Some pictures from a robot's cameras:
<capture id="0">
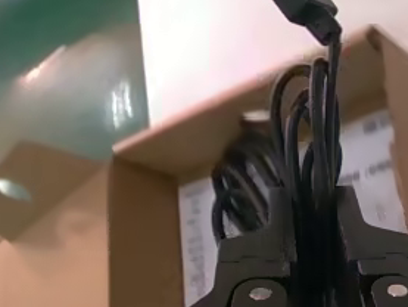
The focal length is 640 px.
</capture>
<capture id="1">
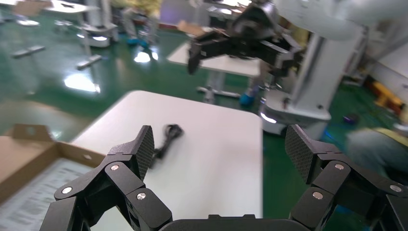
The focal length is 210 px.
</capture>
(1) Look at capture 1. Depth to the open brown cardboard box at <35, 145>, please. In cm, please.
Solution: ~55.2 centimetres.
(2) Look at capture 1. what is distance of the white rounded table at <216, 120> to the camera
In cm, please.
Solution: ~75.0 centimetres.
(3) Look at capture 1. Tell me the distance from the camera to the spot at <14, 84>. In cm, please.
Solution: ~219.9 centimetres.
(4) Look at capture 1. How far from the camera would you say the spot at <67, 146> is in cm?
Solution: ~56.1 centimetres.
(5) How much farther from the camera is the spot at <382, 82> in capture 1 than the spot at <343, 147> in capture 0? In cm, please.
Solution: 270.2 centimetres.
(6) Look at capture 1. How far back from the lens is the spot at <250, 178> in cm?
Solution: ~56.0 centimetres.
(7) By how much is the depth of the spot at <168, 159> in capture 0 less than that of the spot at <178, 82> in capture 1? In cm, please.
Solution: 212.7 centimetres.
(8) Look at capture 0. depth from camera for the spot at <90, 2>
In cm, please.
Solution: ~197.3 centimetres.
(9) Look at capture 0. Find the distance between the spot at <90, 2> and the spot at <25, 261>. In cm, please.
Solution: ~159.7 centimetres.
